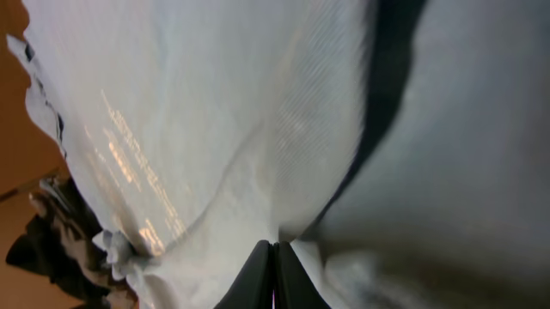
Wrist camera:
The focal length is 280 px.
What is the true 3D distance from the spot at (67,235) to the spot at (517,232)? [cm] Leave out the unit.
67.4
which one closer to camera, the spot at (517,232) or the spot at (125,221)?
spot at (517,232)
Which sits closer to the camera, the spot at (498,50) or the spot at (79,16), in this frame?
spot at (498,50)
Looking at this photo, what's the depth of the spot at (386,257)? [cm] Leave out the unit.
8.0
